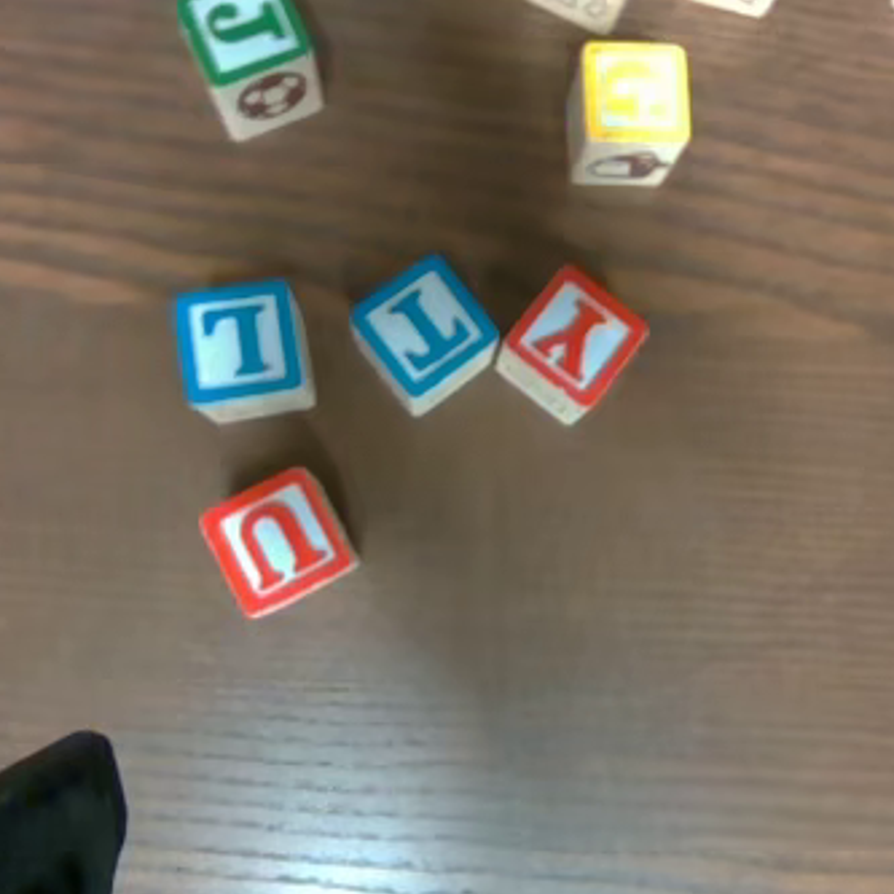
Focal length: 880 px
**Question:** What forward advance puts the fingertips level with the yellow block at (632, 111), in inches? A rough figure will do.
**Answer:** Approximately 8 inches.

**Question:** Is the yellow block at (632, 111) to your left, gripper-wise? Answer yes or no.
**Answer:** No

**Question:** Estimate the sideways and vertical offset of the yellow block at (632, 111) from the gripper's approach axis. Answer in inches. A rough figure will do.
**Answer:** Go 1 inch right and 2 inches up.

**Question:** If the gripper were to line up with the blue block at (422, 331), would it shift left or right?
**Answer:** My answer: left.

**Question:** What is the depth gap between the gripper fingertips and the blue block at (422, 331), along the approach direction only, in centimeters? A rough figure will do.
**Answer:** 16 centimeters from the fingertips.

